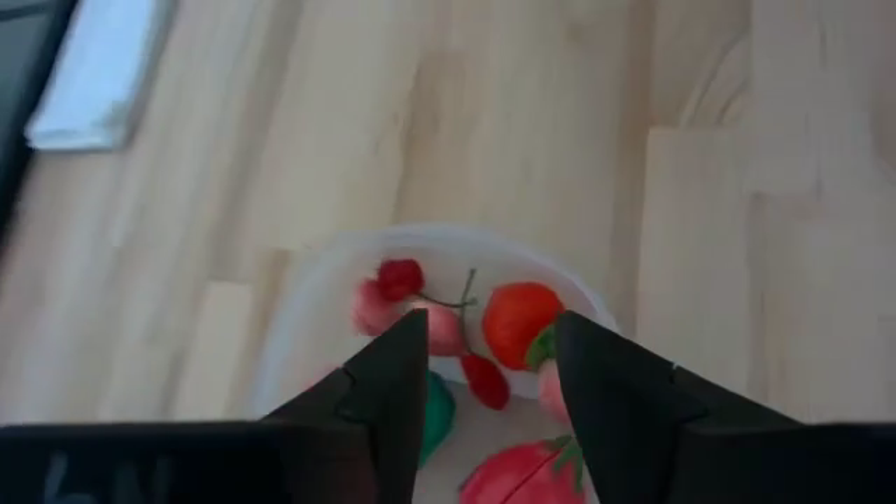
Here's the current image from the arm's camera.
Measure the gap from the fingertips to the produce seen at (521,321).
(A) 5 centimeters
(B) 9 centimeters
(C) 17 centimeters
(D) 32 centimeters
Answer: B
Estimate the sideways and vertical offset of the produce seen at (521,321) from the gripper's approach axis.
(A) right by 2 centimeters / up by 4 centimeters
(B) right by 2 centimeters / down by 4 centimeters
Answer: B
